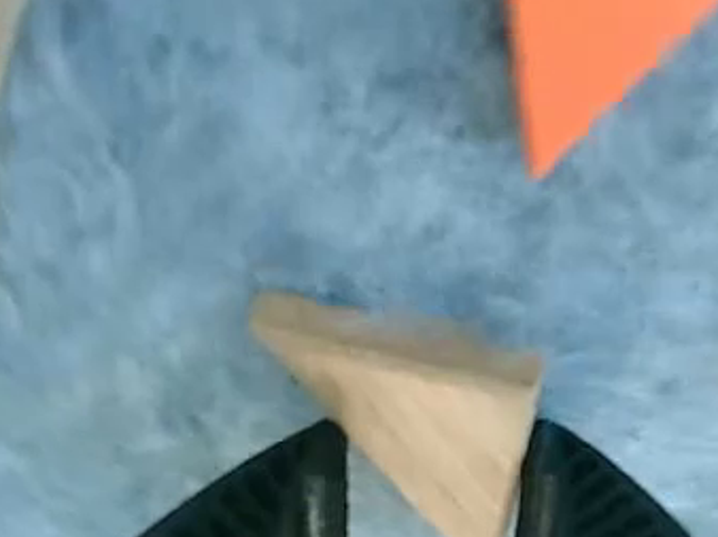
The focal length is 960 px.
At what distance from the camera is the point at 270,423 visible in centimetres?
12.8

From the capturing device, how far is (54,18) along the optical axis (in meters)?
0.102

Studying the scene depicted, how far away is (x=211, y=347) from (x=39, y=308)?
0.074 ft

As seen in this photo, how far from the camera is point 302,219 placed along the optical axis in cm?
10.9

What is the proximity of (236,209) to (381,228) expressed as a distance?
17 mm

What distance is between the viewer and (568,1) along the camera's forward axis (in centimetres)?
8.1

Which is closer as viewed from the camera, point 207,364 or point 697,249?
point 697,249

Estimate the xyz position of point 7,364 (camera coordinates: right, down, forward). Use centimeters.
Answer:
(-4.7, 1.3, 13.1)

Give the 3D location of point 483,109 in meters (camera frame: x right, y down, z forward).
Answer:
(0.013, -0.016, 0.098)

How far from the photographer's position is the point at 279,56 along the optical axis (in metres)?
0.099

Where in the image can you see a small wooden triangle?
[415, 410]

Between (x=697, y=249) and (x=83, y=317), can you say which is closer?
(x=697, y=249)

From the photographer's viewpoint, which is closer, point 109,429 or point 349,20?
point 349,20

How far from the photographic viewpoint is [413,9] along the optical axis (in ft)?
0.307

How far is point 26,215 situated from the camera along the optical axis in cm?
11.7

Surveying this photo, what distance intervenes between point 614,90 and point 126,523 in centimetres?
9.9

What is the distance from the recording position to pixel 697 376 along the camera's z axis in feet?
0.365

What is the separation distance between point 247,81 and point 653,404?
61mm
